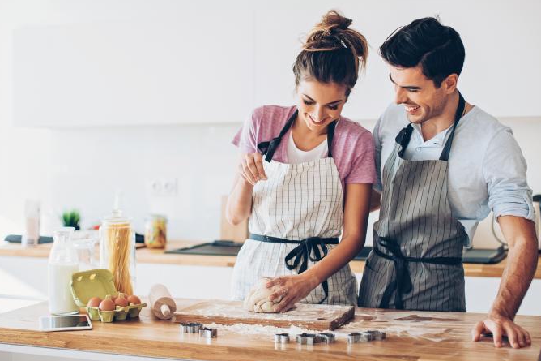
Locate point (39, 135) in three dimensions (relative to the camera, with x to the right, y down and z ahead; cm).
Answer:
(-143, -28, 441)

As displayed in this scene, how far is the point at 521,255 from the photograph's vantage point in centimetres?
178

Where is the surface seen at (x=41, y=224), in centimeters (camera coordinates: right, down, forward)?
(-137, 26, 429)

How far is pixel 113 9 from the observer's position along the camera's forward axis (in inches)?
163

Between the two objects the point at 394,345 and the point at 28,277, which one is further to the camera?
the point at 28,277

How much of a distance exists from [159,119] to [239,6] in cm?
78

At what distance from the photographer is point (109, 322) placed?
183 cm

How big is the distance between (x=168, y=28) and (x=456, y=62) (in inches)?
77.2

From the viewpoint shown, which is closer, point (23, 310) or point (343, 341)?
point (343, 341)

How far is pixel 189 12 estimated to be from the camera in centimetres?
399

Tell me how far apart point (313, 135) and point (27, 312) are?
0.97 m

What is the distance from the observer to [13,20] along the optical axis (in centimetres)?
431

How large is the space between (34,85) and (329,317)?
9.03 feet

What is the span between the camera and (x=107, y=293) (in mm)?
1926

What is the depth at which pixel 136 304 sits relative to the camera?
188 centimetres

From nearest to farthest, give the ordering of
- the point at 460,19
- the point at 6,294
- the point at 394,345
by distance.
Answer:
the point at 394,345 → the point at 460,19 → the point at 6,294

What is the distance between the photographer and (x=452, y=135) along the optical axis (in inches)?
80.3

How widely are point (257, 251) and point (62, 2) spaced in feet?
8.91

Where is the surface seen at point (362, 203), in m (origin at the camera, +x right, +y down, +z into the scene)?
(0.27, 0.07, 2.10)

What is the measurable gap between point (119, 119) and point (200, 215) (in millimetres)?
707

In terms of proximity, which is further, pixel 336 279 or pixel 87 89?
pixel 87 89

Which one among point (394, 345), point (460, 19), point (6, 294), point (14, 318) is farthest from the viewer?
point (6, 294)

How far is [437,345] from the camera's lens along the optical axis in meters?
1.56
